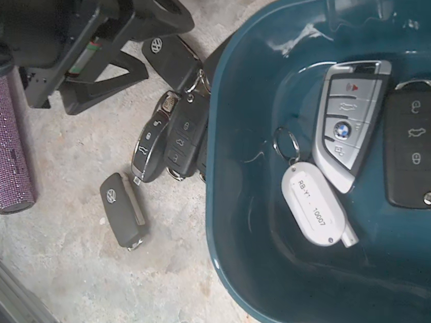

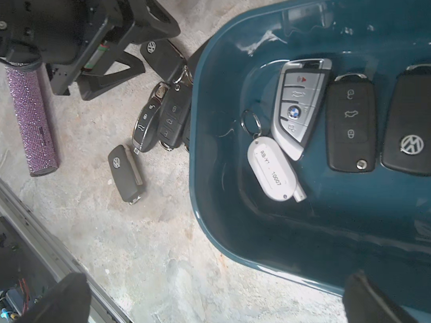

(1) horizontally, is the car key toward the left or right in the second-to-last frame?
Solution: right
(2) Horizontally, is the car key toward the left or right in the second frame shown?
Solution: right
